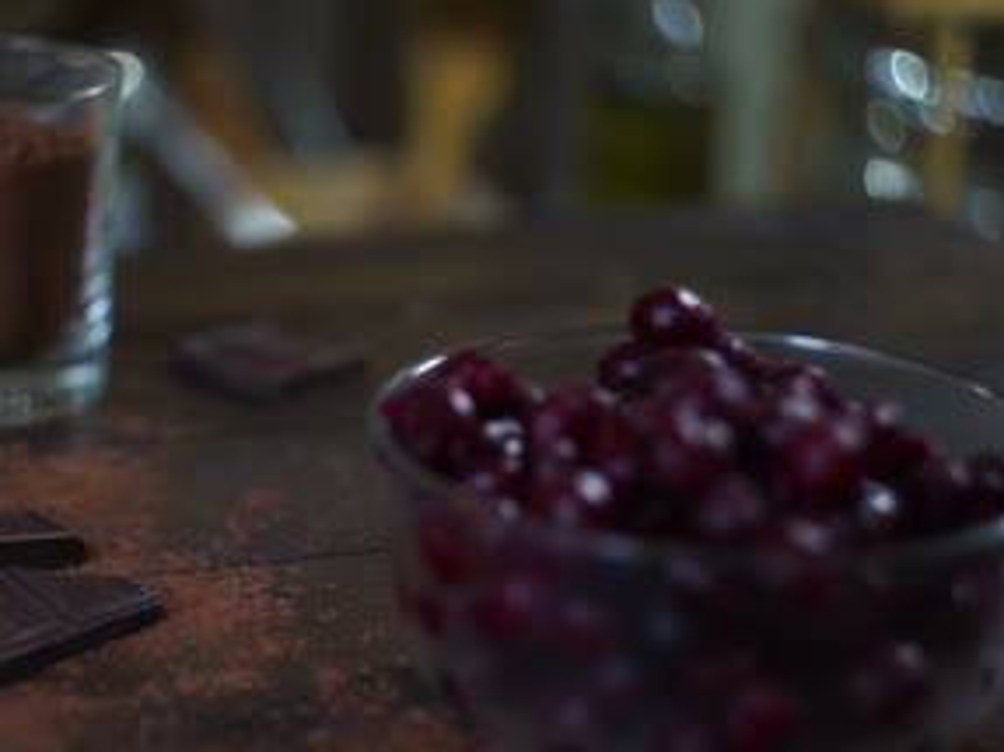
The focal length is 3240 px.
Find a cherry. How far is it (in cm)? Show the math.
Position in the image: (683, 449)
Edges: (655, 487), (711, 417)
Size in the image = √((711 − 655)² + (487 − 417)²) = 90 px
Physical size ≈ 1.7 cm
Depth = focal length × physical size ÷ size in the image = 3240 × 1.7 ÷ 90 = 61.2 cm
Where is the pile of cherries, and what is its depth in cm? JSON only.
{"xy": [718, 568], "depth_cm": 60.0}
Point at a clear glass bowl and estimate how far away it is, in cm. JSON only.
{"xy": [725, 613], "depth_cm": 60.4}
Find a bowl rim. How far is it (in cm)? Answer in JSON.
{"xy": [669, 543], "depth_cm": 61.9}
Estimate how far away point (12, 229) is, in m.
0.841
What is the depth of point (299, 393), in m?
0.889
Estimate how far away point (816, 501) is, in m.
0.628
